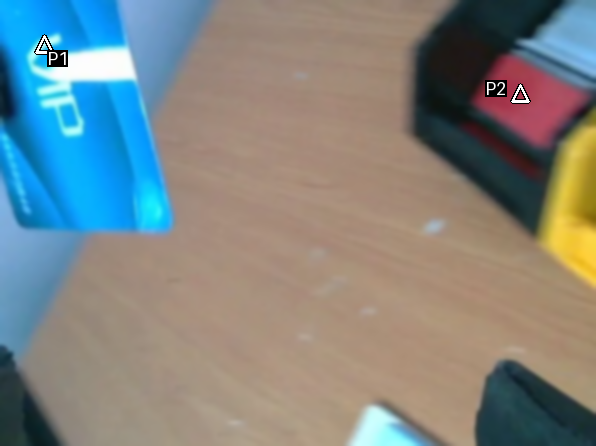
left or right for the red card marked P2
Right
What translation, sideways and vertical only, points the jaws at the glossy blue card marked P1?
0.044 m to the left and 0.042 m up
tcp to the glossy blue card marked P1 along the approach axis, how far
0.049 m
